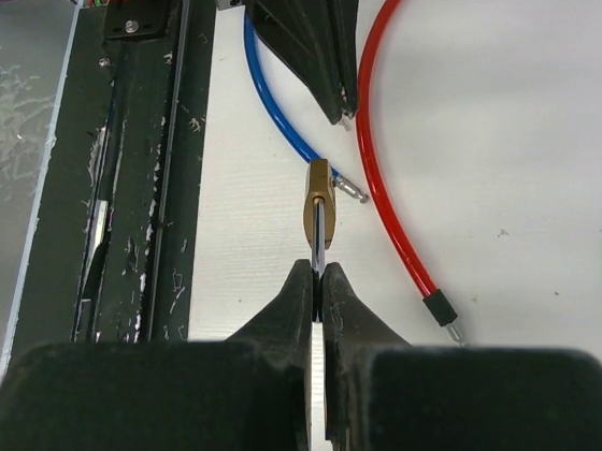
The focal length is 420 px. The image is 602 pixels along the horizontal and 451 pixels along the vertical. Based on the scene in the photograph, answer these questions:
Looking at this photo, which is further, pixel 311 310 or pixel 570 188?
pixel 570 188

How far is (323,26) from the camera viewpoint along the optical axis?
0.21m

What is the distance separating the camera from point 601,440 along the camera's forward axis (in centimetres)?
2.9

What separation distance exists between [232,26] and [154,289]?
0.28 meters

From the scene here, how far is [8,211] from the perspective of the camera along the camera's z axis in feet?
1.41

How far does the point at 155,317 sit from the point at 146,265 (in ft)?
0.15

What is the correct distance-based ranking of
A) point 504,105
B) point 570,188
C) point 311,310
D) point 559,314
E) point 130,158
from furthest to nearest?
1. point 130,158
2. point 504,105
3. point 570,188
4. point 559,314
5. point 311,310

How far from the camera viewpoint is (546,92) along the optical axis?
1.187ft

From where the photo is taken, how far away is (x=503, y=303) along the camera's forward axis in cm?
32.2

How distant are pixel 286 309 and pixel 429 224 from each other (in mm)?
275

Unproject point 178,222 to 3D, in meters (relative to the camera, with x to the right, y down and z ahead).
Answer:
(-0.117, -0.003, 0.411)

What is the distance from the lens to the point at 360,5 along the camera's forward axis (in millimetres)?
425

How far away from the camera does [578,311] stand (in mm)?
310

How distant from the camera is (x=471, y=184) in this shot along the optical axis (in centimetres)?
35.2

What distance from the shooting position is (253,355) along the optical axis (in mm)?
39

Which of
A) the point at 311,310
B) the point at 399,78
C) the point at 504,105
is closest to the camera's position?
the point at 311,310

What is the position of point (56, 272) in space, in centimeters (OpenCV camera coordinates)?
(-22.6, 4.3, 39.8)

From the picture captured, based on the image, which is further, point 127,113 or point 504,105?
point 127,113

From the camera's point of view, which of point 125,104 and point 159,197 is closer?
point 159,197

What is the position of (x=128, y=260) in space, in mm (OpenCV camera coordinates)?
(-157, 32, 392)

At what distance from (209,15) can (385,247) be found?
1.071 feet

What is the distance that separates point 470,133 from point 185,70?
30.1 cm

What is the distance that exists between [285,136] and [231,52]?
12.3cm
